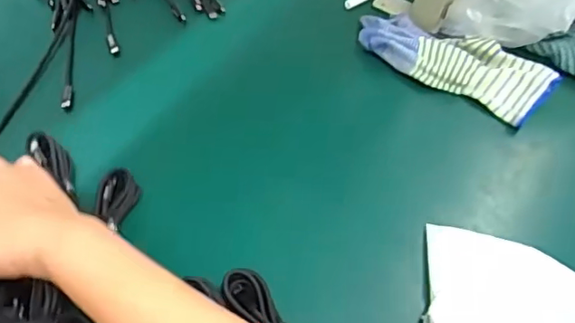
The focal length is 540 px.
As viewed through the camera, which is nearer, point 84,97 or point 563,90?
point 84,97

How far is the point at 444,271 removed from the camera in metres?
0.414

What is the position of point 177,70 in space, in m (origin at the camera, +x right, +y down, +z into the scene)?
(-0.112, -0.092, 0.535)

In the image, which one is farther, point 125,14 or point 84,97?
point 125,14

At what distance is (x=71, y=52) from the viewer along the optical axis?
534mm

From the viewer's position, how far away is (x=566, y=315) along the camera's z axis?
14.64 inches

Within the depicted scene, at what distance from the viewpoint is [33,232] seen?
0.324 meters

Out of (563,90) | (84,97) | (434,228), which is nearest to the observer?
(434,228)

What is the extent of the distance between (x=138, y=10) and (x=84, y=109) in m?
0.144

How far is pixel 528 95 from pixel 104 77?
40.4 centimetres

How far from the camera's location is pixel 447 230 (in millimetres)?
451

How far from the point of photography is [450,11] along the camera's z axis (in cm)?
57.6

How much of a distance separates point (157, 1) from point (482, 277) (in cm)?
42.9

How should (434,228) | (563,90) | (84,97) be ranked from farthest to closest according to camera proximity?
(563,90)
(84,97)
(434,228)

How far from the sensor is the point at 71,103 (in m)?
0.496

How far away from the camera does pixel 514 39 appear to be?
563 millimetres

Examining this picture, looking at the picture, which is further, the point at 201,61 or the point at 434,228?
the point at 201,61

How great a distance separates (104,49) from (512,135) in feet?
1.342

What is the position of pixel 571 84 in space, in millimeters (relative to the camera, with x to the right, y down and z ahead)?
(279, -75, 570)

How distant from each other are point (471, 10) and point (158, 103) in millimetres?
314

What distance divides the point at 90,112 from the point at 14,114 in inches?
2.72

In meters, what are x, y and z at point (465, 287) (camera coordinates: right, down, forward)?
(0.128, 0.092, 0.399)

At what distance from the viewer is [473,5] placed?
1.840 ft
